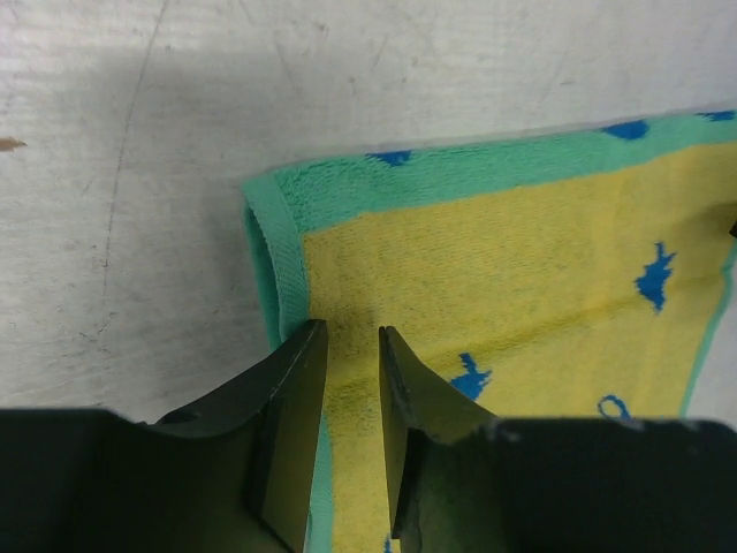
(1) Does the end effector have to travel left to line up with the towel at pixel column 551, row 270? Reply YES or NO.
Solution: NO.
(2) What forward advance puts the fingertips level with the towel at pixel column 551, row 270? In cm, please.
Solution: 4.7 cm.
